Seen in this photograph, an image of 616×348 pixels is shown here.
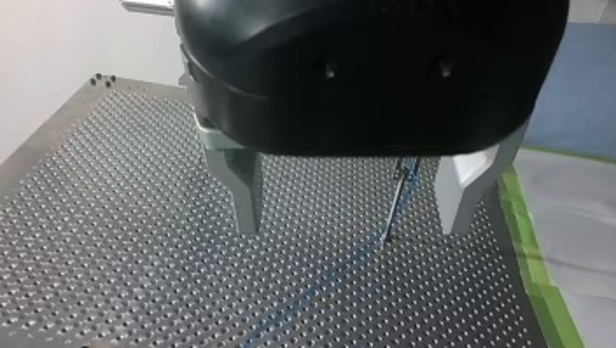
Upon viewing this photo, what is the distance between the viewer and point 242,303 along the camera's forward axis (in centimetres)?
64.2

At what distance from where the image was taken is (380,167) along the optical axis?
96.1cm

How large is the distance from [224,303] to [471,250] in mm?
379

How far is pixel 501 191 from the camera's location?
0.948m

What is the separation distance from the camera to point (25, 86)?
167.5cm

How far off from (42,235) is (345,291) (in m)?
0.402

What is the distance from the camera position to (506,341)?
647mm

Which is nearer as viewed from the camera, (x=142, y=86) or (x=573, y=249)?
(x=573, y=249)

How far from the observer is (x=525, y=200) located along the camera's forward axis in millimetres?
934

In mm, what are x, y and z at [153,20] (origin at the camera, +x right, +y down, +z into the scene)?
(-432, -429, 1520)

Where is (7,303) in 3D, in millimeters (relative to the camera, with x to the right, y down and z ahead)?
(-339, 146, 597)

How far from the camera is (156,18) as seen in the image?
59.75 inches

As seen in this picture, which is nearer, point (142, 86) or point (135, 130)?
point (135, 130)

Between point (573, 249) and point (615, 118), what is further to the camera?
point (615, 118)

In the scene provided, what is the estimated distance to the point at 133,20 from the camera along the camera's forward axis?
5.002 ft

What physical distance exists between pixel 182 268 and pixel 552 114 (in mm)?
963

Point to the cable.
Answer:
[301, 296]

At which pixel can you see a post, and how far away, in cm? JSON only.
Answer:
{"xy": [398, 194], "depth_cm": 74.5}

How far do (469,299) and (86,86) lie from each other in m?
0.823
